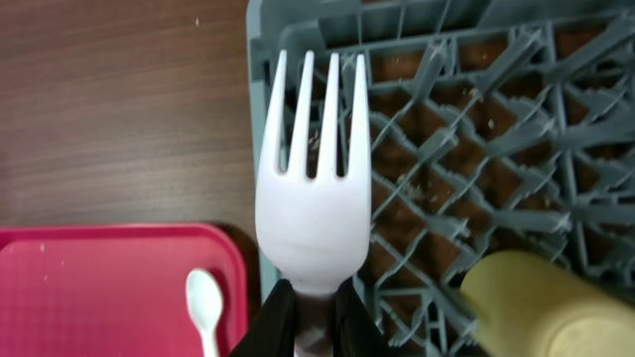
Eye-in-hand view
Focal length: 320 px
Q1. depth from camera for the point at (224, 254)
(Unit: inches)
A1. approximately 11.4 in

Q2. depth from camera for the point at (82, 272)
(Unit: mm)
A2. approximately 312 mm

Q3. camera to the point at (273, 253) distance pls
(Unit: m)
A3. approximately 0.085 m

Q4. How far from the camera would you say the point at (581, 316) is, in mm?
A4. approximately 140 mm

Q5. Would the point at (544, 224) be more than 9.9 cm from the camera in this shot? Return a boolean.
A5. true

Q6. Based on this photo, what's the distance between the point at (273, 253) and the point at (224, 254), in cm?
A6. approximately 22.2 cm

